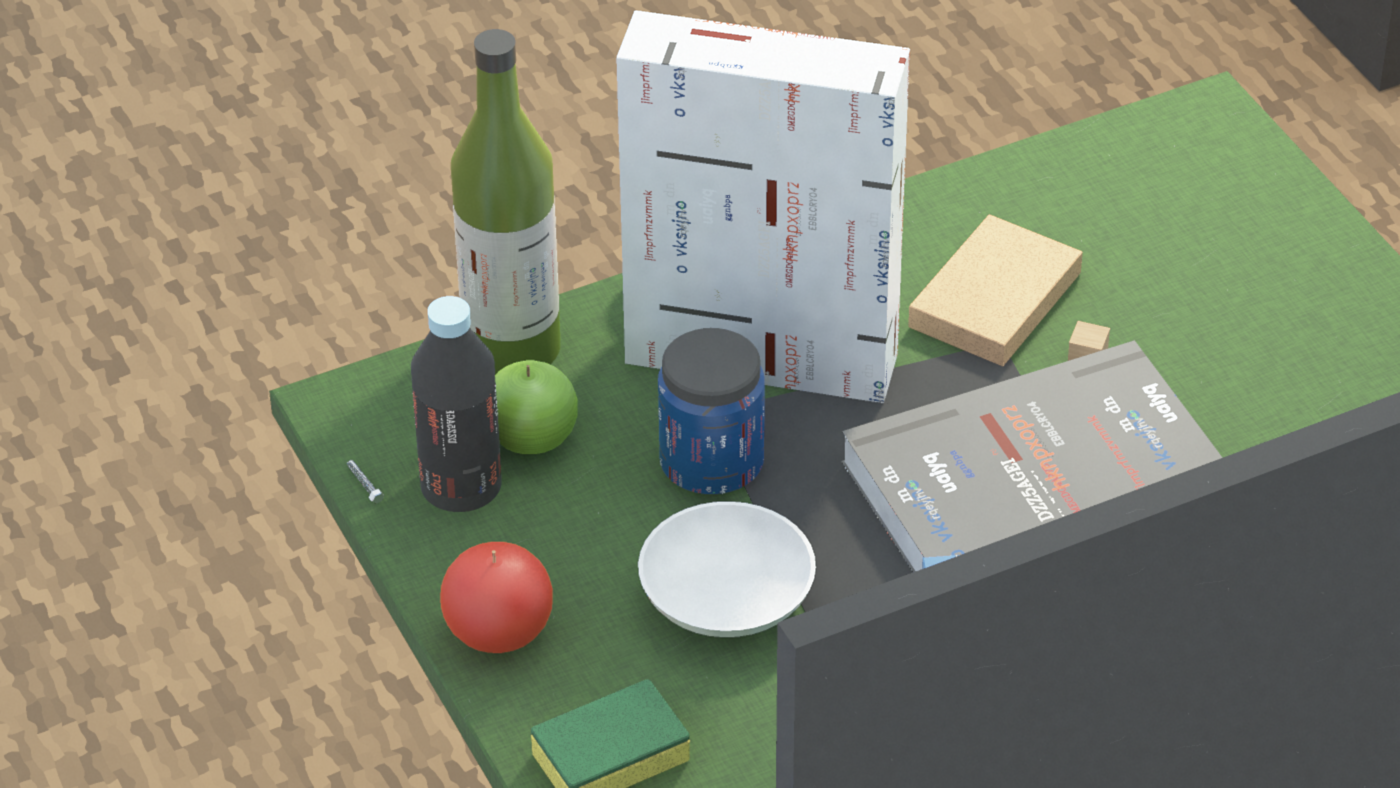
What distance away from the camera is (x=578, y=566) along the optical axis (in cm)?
279.3

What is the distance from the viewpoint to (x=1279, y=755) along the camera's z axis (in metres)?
2.215

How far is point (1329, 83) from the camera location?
178.47 inches

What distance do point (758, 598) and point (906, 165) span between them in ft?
5.679

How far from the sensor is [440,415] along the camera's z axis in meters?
2.766

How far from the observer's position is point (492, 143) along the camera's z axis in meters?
2.793

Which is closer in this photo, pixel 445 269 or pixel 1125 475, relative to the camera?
pixel 1125 475

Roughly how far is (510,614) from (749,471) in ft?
0.812

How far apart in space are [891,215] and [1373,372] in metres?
0.424

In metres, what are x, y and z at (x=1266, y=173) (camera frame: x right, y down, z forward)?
(0.461, -0.179, 3.104)

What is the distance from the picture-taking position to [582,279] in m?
4.294

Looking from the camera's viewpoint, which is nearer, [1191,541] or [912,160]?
[1191,541]

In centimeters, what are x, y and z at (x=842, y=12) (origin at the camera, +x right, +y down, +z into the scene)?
(17.3, -46.4, 463.7)

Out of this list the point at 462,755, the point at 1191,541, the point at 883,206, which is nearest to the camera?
the point at 1191,541

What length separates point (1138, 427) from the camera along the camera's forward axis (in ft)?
9.336

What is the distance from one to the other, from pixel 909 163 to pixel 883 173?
1.688 metres

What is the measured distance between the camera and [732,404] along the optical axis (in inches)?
109.53
